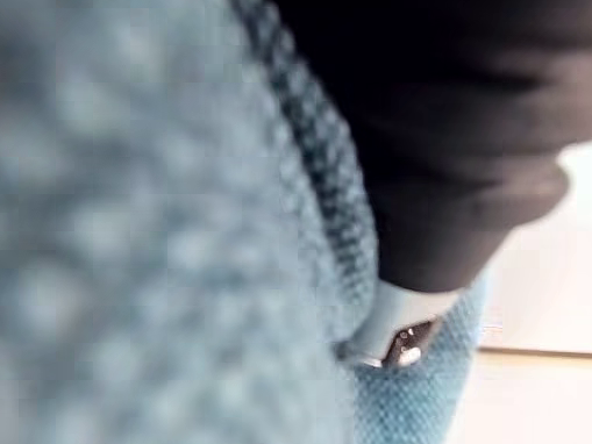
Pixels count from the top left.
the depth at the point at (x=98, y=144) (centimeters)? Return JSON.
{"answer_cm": 7.7}
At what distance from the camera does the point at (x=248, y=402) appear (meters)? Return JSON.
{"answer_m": 0.094}
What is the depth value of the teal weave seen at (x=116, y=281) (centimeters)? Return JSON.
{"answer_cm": 7.7}
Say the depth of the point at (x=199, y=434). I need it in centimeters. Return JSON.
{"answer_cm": 8.3}
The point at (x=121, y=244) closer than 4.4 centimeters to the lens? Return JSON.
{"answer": false}
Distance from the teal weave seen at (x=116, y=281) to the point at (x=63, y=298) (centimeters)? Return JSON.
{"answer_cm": 1.3}
